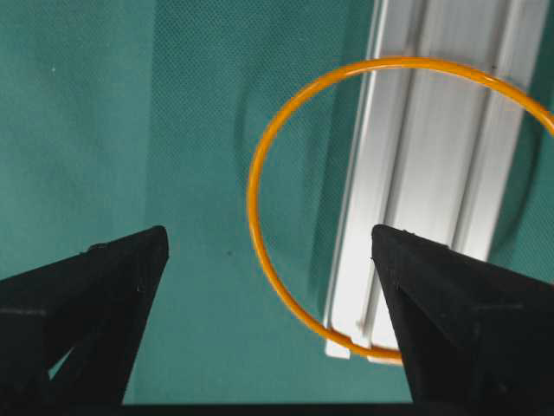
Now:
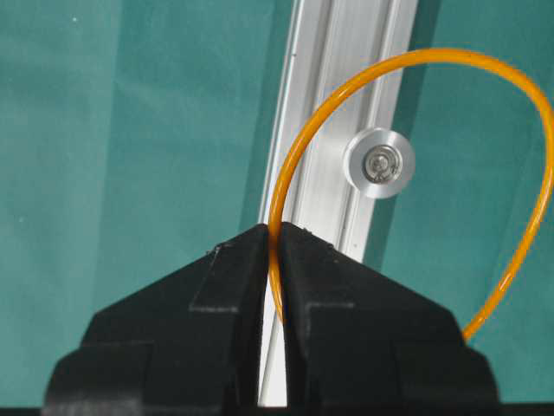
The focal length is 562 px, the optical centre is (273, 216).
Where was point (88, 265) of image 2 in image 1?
[143, 138]
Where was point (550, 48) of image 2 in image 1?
out of view
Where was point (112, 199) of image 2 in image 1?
[170, 45]
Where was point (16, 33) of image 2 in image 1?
out of view
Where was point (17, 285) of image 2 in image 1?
[58, 164]
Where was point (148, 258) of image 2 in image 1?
[219, 128]
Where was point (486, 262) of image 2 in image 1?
out of view
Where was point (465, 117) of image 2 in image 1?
out of view
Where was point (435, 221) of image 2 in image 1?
out of view
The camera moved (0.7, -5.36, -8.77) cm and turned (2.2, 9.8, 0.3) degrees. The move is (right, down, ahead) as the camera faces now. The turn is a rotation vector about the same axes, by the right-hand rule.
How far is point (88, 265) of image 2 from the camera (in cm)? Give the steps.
Match in image 1: (143, 138)
Lens distortion: small
Corrected for the turn = (143, 138) rotated by (-2.2, -9.8, -0.3) degrees = (37, 157)
Shift in y = 157 - 265 = -108 px
Pixels from centre = 157 - 216 = -59 px
Depth = (focal length * move down - pixels from centre * move ahead) / shift = (562 * (-5.36) - (-59) * (-8.77)) / (-108) = (-3012.32 - 517.43) / (-108) = -3529.75 / (-108) = 32.7 cm
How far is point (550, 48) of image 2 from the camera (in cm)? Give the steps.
Match in image 1: out of view, so can't triangulate
Depth ≈ 32.1 cm
